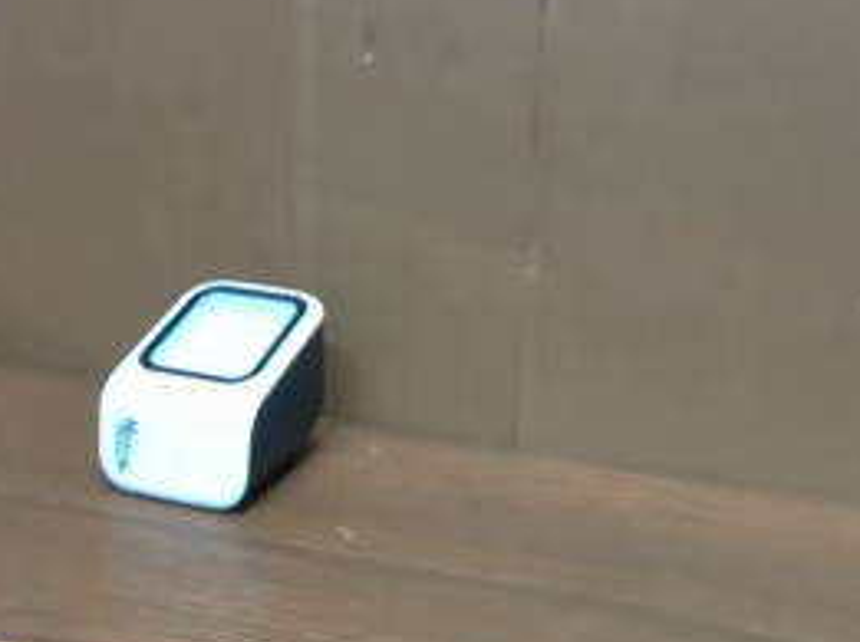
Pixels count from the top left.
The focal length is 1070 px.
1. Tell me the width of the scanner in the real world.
11.4 cm.
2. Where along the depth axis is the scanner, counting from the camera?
54.6 cm.
